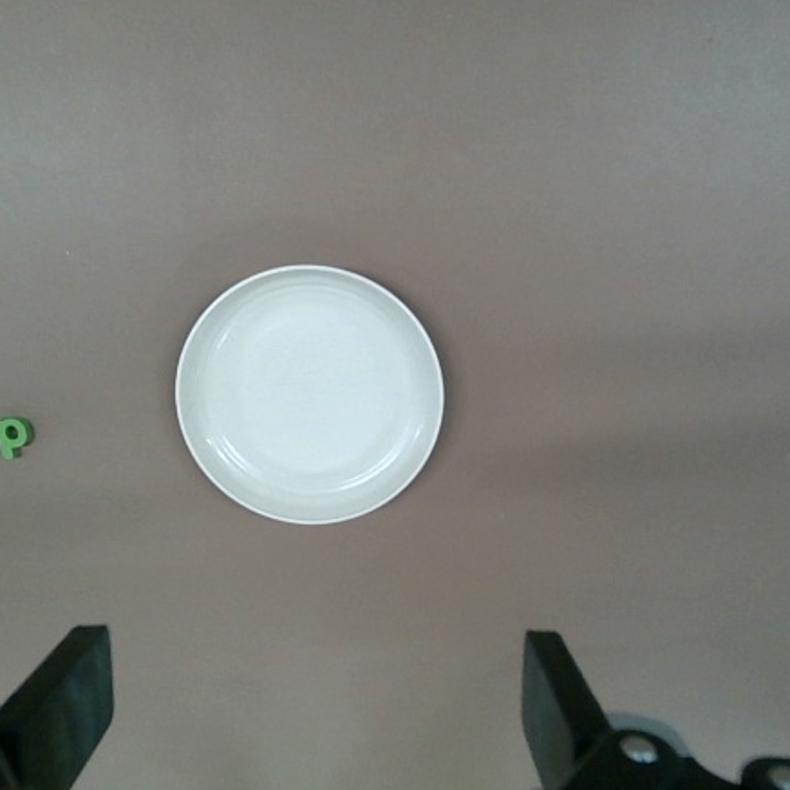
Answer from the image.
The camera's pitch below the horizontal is 76°.
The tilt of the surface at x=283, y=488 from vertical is 70°.
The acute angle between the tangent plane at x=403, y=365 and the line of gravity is 68°.
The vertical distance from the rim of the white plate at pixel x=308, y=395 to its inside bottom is 1.8 centimeters.
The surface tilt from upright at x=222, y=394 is 77°.
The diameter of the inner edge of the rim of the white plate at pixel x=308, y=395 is 18.7 centimeters.
